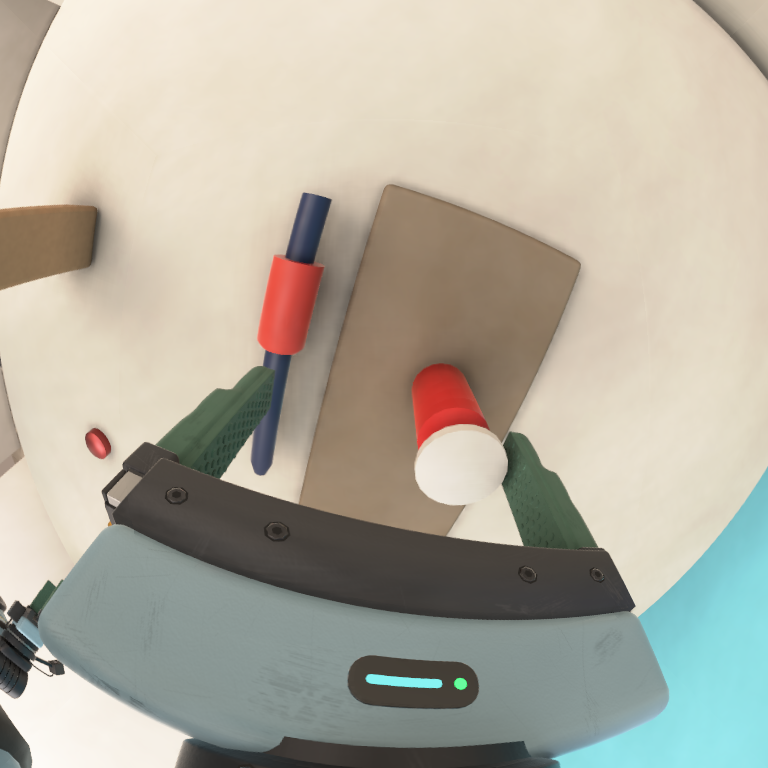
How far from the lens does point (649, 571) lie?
32.6 centimetres

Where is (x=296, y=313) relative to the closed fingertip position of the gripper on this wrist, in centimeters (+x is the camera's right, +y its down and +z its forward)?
(-4.8, -5.3, 1.4)

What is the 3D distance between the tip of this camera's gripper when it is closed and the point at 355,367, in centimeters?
6.6

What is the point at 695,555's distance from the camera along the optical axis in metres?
0.33

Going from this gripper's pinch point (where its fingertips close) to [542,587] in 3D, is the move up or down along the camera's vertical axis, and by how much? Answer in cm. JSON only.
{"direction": "down", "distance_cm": 2.5}

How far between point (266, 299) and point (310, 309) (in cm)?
2.4

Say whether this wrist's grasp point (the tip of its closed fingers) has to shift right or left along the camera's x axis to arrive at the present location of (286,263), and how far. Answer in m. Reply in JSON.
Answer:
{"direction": "left", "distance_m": 0.051}

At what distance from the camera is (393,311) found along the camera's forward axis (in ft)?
0.64

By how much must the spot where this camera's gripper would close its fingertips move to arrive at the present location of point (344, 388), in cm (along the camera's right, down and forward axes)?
(-2.8, -1.4, 6.2)

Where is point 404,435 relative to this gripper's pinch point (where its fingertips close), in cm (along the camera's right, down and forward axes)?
(1.1, 1.8, 7.5)

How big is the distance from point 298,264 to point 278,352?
0.158ft

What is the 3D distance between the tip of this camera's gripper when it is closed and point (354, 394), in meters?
0.07

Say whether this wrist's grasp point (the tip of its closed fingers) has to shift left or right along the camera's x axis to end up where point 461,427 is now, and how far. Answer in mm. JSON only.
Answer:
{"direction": "right", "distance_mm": 28}

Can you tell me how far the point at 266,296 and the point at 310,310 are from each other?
0.03m

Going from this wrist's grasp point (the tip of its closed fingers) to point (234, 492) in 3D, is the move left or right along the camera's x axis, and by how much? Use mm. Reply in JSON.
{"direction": "left", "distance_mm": 32}

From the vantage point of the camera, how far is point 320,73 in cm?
14.0

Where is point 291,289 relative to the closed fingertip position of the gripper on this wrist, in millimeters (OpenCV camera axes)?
(-49, -63, 7)

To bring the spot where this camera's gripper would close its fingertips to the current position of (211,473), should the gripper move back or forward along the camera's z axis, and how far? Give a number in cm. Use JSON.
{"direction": "back", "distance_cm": 5.9}

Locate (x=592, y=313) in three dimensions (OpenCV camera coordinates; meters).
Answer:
(0.141, -0.048, 0.196)

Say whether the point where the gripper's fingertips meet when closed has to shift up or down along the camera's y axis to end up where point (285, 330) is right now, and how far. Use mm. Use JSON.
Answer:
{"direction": "up", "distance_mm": 44}
